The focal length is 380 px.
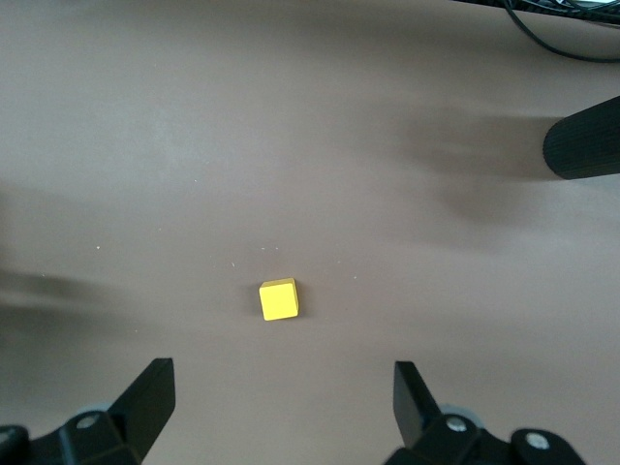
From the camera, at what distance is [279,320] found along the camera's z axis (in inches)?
23.53

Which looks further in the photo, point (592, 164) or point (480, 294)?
point (480, 294)

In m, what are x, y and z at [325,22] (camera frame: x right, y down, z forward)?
(0.019, -0.321, 0.565)

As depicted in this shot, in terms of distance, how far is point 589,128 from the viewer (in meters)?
0.457

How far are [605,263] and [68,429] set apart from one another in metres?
0.708

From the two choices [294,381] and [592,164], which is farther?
[294,381]

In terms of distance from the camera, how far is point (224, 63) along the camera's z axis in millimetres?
573

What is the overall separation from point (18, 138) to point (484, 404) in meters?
0.855

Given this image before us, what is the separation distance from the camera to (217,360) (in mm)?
604

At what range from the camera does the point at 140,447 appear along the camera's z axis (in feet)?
0.401

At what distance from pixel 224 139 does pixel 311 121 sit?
0.453ft

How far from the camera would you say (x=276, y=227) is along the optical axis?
58.8 centimetres

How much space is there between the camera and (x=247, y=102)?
0.576 meters

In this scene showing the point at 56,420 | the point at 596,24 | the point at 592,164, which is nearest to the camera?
the point at 592,164

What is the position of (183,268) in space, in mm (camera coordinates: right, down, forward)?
(-205, 55, 596)

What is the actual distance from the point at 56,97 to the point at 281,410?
24.10 inches

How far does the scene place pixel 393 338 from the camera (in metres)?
0.594
